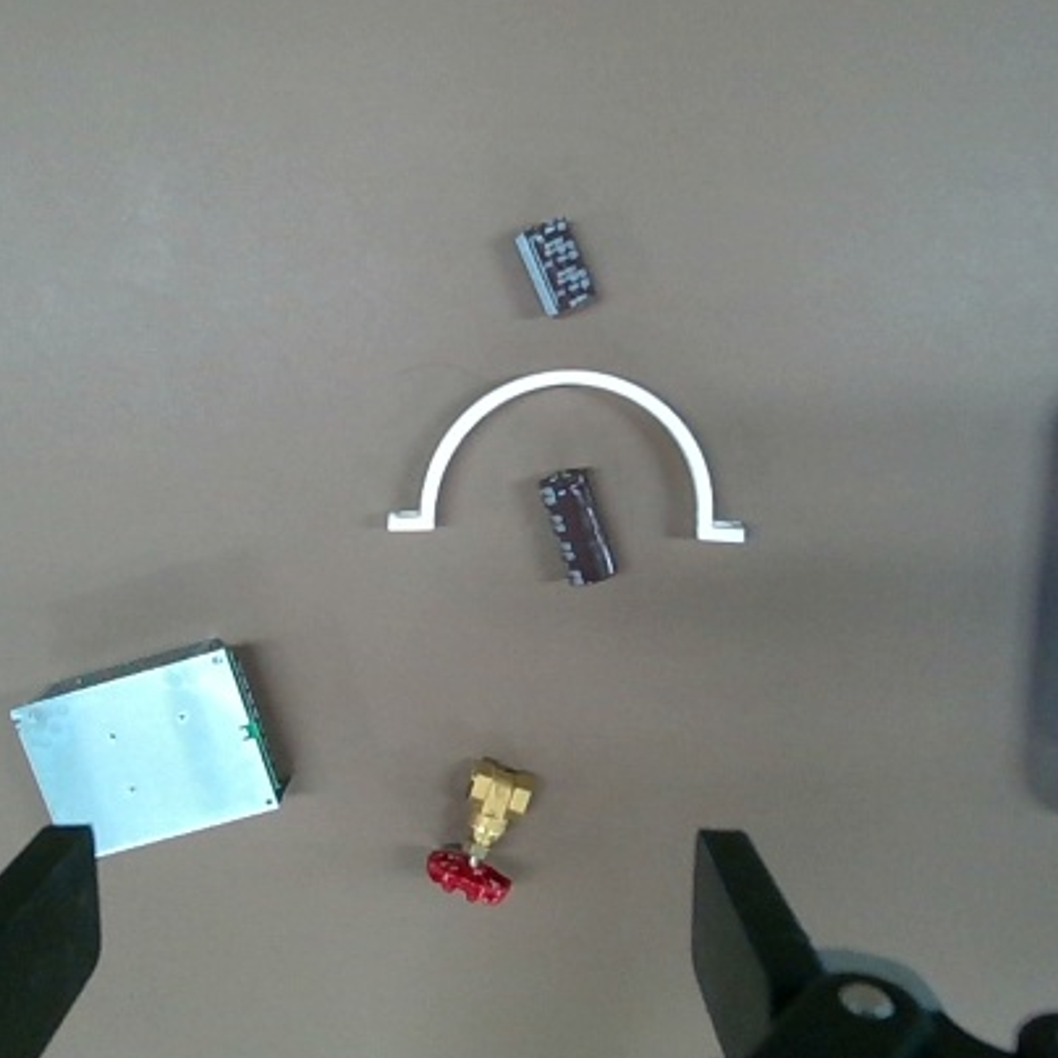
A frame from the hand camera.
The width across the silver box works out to 5.2 in.
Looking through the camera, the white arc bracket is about 21.8 in away.
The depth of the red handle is 23.2 in.
